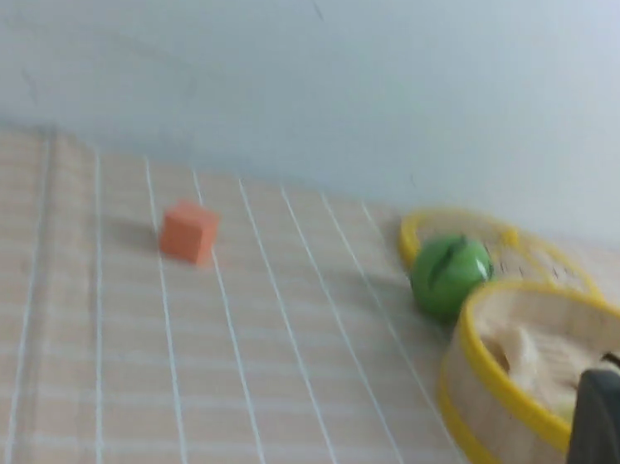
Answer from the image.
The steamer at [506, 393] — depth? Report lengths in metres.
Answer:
Depth: 0.482 metres.
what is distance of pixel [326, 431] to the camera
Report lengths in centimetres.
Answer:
That's 49.9 centimetres.
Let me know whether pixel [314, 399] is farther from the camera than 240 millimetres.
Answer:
yes
